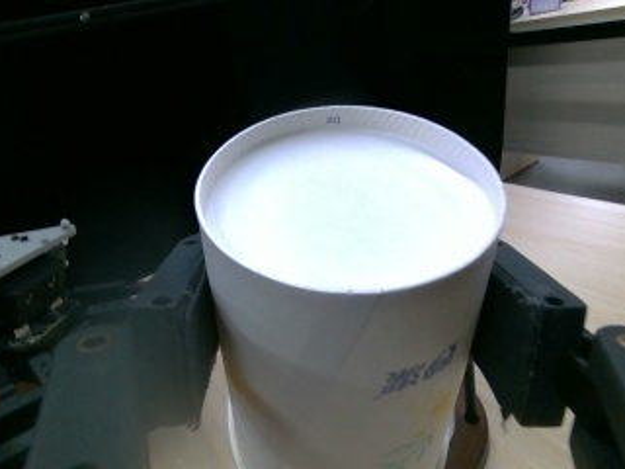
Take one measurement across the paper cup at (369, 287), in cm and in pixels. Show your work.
Physical size ≈ 4.7 cm
Endpoints: (211, 287), (485, 287)
Size in the image = 485 - 211 = 274 px
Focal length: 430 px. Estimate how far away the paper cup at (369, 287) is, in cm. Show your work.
Depth = focal length * physical size / size in the image = 430 * 4.7 / 274 = 7.4 cm
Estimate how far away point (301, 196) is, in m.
0.082
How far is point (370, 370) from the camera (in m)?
0.068
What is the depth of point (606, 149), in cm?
139.7
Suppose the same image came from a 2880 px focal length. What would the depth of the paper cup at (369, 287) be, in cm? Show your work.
Depth = focal length * physical size / size in the image = 2880 * 4.7 / 274 = 49.4 cm
